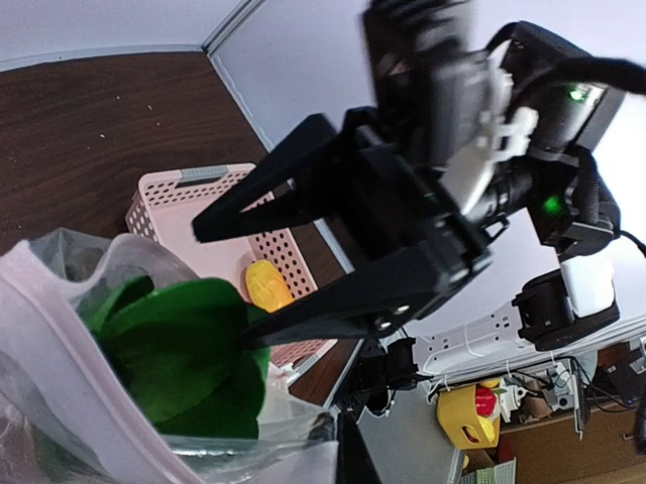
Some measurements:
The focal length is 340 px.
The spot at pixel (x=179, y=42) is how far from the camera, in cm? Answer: 57.1 cm
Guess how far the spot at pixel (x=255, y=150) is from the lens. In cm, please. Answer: 64.5 cm
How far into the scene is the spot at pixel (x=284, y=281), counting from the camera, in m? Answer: 0.509 m
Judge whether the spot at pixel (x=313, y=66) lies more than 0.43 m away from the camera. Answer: Yes
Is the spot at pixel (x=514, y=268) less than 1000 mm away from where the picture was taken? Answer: Yes
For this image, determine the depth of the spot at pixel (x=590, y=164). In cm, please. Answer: 15.9 cm
